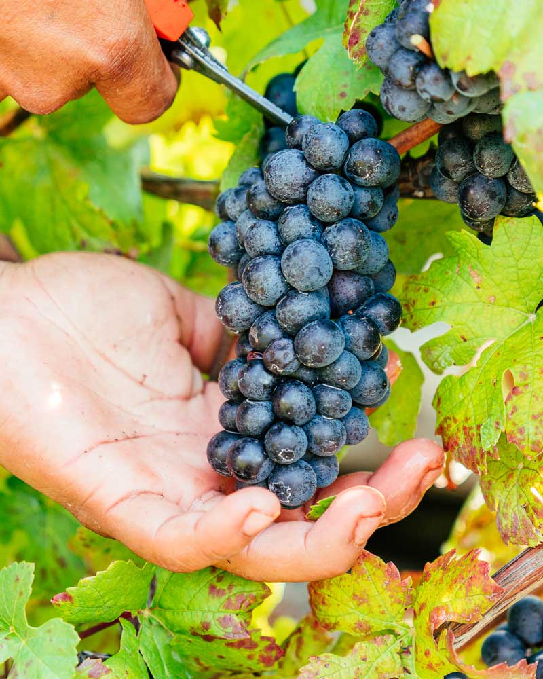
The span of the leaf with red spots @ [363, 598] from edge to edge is 0.030 m.
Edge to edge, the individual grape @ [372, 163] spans 0.015 m.
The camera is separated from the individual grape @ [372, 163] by 0.307 m.
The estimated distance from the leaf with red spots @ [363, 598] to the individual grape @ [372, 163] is 0.128 m.
